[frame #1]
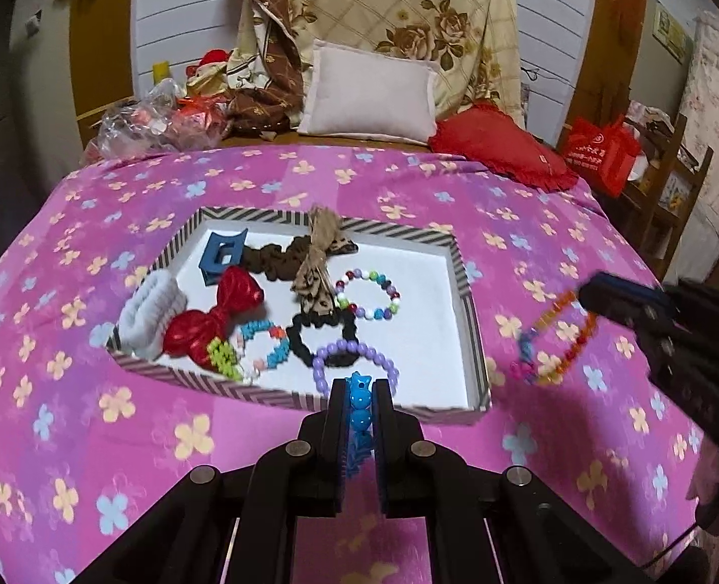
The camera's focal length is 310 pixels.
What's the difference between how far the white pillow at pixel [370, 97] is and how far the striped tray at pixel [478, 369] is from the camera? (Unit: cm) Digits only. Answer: 54.1
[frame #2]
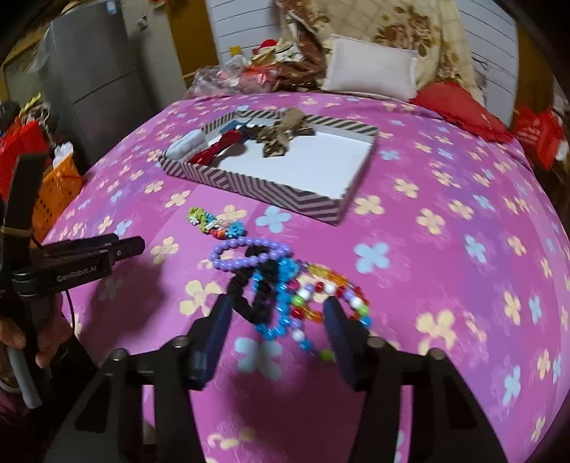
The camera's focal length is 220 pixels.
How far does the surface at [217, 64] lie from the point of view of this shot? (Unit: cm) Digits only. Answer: 100.0
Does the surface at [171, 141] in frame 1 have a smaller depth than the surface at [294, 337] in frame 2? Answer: No
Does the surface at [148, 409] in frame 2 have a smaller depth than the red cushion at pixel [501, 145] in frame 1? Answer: Yes
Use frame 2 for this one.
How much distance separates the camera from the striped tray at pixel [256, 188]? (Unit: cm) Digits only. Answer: 25.3
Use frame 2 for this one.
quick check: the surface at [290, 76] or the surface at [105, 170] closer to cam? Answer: surface at [105, 170]
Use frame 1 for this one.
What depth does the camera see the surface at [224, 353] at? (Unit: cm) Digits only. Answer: 23.4
